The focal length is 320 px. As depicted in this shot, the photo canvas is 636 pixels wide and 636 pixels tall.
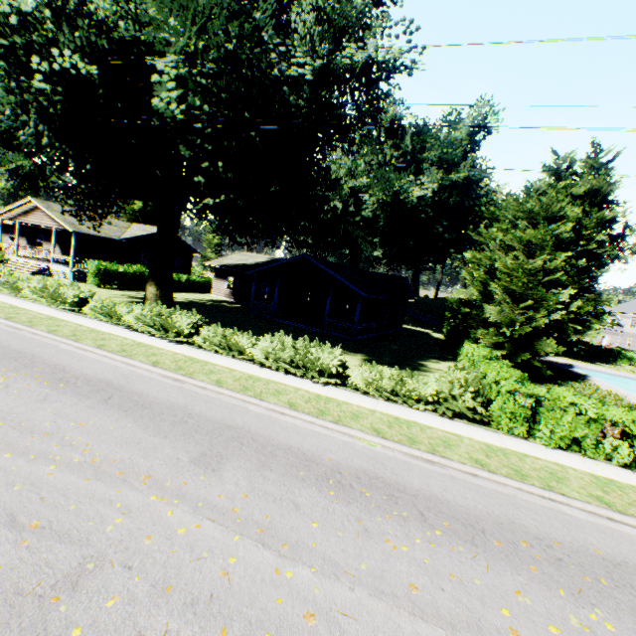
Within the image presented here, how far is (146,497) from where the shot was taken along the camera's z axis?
526 centimetres

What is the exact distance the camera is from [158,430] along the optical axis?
23.9ft

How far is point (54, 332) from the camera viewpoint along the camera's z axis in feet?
42.0

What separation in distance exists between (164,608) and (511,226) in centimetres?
2742

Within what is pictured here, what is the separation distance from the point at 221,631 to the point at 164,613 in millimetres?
684

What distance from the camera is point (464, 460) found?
823 cm

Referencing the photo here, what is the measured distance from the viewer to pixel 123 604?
3.63 m

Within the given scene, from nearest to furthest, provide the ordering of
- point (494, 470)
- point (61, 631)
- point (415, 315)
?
point (61, 631), point (494, 470), point (415, 315)

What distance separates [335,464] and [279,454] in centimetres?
128

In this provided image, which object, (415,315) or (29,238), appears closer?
(29,238)

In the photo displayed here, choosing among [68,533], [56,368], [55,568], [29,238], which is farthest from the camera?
[29,238]

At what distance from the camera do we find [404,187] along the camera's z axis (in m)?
33.6

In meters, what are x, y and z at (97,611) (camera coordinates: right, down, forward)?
(-2.43, 3.25, 3.52)

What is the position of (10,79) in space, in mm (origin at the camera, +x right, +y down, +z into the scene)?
(-12354, -9560, 12773)

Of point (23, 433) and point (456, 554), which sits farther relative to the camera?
point (23, 433)

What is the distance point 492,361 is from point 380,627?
13.7m

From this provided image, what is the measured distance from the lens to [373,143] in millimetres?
42406

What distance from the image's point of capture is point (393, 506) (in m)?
6.13

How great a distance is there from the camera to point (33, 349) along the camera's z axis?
10.9 meters

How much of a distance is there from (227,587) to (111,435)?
435cm

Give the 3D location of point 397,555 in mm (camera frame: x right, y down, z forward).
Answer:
(1241, 3724, 4996)

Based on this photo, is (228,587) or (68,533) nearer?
(228,587)

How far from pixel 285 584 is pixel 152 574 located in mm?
1697
